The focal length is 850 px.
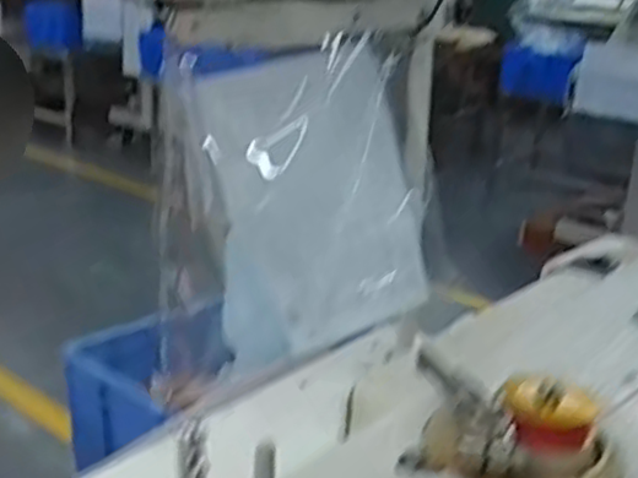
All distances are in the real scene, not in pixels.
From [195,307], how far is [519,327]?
214 millimetres

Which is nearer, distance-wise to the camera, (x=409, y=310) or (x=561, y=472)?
(x=561, y=472)

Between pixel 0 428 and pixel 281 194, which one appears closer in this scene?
pixel 281 194

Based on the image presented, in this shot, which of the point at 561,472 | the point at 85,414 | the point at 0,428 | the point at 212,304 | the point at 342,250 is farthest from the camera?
the point at 0,428

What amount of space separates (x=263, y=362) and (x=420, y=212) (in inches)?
7.46

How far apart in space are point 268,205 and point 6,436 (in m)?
1.642

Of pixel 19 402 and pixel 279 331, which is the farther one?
pixel 19 402

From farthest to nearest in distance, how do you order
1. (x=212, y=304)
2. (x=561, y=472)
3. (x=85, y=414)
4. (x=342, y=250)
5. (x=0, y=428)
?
(x=0, y=428) → (x=85, y=414) → (x=342, y=250) → (x=212, y=304) → (x=561, y=472)

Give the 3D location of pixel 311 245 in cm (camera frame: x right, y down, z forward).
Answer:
(-0.6, 0.5, 62.5)

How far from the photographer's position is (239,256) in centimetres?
60.1

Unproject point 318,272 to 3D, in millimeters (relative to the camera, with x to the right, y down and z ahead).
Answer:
(0, 25, 626)

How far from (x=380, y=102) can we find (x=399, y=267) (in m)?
0.130

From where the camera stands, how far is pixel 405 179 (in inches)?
26.40

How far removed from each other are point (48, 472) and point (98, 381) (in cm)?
107.7

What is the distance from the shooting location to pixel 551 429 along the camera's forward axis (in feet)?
0.716

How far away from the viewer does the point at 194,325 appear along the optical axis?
0.555 m

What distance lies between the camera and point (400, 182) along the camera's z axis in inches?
26.34

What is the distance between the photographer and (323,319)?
62.3 cm

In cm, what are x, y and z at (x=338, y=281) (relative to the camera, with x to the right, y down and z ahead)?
(1.4, 3.2, 63.3)

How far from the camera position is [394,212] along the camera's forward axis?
666 mm

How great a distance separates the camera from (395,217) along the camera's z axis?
66.7 cm

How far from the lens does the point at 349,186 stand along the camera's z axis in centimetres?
63.3

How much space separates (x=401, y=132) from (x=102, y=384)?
522 millimetres
